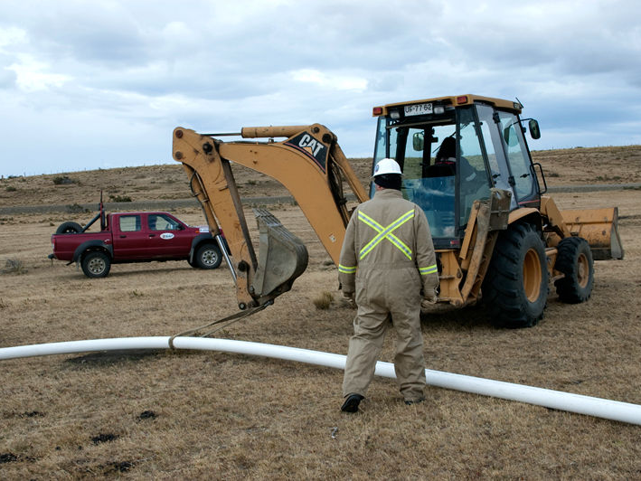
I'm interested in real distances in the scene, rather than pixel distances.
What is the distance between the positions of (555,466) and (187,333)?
15.6 ft

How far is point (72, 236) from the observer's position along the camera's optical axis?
16348mm

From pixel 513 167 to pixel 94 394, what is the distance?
5770mm

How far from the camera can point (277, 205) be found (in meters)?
36.7

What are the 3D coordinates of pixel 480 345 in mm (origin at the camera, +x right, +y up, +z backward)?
(1729, -1138, -7345)

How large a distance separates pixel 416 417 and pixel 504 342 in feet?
8.97

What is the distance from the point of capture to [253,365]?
6.85m

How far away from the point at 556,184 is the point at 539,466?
42943mm

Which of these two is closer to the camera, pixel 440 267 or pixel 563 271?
pixel 440 267

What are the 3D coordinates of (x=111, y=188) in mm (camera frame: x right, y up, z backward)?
(-16955, 4221, -55384)

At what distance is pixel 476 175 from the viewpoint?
26.5 feet

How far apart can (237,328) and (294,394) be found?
10.8 ft

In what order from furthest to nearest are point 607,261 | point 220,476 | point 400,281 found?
point 607,261
point 400,281
point 220,476

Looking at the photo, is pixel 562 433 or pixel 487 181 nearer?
pixel 562 433

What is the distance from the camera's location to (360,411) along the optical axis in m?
5.26

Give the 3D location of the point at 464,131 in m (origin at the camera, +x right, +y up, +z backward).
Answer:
(1.71, 1.30, -8.11)

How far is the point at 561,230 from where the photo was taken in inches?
408

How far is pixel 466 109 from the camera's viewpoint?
26.7 feet

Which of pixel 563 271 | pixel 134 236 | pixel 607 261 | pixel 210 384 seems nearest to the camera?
pixel 210 384

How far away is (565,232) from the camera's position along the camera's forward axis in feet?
34.4

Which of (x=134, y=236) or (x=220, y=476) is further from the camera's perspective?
(x=134, y=236)

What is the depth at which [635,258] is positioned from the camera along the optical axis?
13829 mm

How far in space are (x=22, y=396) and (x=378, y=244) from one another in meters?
3.51
